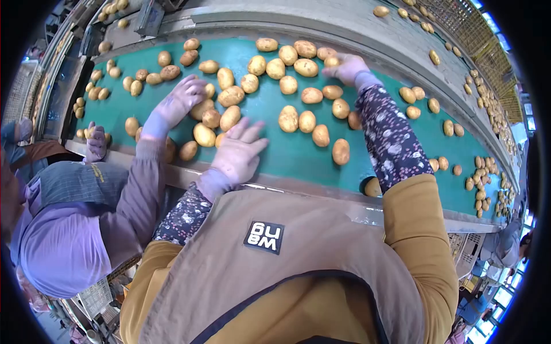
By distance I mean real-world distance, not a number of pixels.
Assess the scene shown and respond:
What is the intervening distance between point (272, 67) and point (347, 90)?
201mm

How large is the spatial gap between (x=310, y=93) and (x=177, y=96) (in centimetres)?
29.3

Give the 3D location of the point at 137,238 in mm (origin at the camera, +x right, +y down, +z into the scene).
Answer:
(-229, 109, 233)

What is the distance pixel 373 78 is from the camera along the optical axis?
10.26 inches

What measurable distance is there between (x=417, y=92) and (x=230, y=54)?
0.562 m

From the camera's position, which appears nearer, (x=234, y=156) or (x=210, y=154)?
(x=234, y=156)

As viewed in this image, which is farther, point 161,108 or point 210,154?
point 210,154

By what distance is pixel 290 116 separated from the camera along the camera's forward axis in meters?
0.369

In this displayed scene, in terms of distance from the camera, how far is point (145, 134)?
0.280 m

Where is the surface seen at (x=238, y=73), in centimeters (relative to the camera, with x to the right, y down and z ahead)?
(-8.0, -26.4, 40.0)

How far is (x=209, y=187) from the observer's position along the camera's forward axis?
30.1 cm

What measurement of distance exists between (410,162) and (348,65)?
0.757 ft

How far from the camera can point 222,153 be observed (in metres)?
0.340

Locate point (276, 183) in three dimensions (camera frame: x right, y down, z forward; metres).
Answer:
(0.018, 0.017, 0.409)

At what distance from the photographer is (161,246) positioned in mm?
256

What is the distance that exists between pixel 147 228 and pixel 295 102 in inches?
16.50

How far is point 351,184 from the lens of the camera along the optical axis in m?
0.400

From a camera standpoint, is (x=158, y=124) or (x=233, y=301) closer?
(x=233, y=301)

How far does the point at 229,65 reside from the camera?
1.307 feet

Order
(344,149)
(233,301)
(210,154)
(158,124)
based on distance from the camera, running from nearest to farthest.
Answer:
1. (233,301)
2. (158,124)
3. (344,149)
4. (210,154)

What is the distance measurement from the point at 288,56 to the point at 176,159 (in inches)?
15.04

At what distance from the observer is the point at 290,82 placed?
361 millimetres

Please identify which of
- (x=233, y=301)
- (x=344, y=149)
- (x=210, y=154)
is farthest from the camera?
(x=210, y=154)
